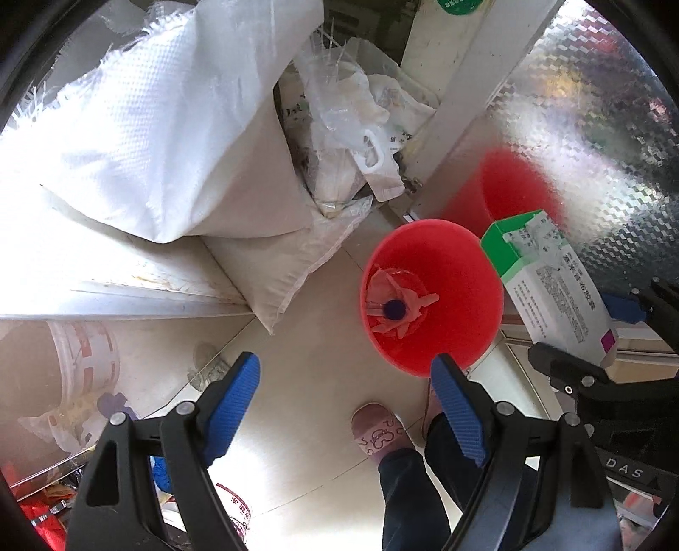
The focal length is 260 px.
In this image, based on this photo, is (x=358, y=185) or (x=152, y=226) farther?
(x=358, y=185)

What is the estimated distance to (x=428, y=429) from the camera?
50.7cm

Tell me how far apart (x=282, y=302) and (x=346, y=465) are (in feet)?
1.40

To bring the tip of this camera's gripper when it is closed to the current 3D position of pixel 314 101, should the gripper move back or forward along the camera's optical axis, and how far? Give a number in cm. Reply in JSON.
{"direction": "forward", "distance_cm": 7.5}

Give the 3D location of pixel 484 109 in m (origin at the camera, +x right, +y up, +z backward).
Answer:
(0.137, 0.170, -0.183)

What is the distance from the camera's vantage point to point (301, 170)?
364 millimetres

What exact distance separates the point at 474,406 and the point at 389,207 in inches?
20.76

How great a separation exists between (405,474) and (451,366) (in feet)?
1.39

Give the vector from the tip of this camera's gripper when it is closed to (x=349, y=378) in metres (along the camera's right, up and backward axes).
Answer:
(0.014, -0.169, -0.401)

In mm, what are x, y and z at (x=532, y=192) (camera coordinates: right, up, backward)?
(205, 99, -214)

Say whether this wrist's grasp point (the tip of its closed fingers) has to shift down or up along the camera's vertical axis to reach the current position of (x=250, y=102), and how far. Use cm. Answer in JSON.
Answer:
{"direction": "up", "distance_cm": 13.6}

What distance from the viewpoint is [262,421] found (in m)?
0.51

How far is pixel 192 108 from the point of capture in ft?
0.32

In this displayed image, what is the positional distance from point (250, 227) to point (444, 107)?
0.26m

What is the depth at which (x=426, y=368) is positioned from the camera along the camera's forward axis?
337 millimetres

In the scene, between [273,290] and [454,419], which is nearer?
[454,419]

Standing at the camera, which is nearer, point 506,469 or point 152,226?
point 506,469

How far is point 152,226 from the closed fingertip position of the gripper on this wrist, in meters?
0.15

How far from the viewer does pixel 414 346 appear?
44.7cm

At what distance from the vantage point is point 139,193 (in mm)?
109

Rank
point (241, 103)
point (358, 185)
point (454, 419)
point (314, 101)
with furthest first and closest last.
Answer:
point (358, 185), point (314, 101), point (241, 103), point (454, 419)

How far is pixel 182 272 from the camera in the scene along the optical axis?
0.23 metres

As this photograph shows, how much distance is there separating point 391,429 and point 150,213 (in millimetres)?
556

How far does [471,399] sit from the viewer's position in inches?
2.87

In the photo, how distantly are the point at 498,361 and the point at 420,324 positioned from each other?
256 millimetres

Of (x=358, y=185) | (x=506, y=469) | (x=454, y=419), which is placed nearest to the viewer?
(x=506, y=469)

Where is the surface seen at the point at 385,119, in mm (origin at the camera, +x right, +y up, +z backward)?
(53, 206, -275)
